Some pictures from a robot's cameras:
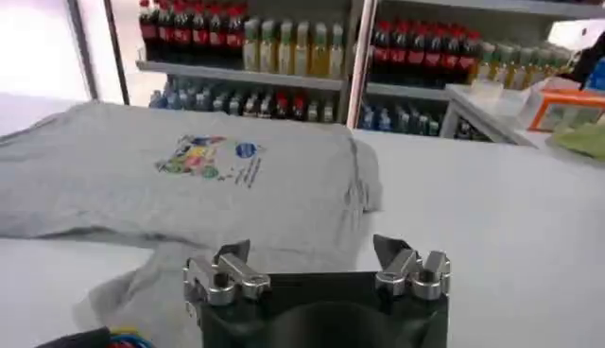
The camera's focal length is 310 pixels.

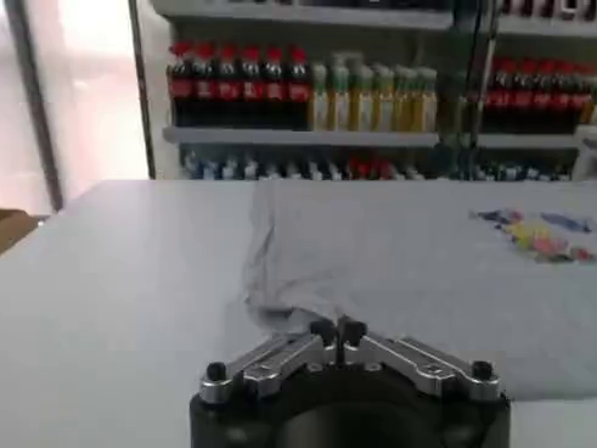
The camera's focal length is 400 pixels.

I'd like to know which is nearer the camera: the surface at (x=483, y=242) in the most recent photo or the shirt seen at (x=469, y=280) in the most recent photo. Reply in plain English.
I'd say the shirt seen at (x=469, y=280) in the most recent photo.
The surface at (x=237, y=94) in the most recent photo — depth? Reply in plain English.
1.24 meters.
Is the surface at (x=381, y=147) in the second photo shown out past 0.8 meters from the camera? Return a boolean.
true
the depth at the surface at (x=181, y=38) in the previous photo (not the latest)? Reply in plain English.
Approximately 1.28 meters.
